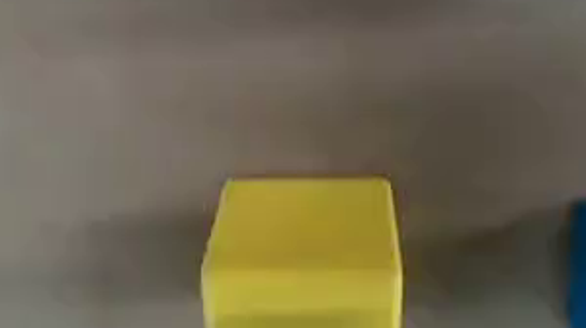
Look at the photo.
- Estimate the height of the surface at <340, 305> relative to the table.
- 4.9 cm
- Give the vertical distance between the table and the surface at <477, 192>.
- 0.0 cm
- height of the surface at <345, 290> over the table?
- 4.9 cm
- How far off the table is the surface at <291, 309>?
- 4.9 cm
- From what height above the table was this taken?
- 19.9 cm
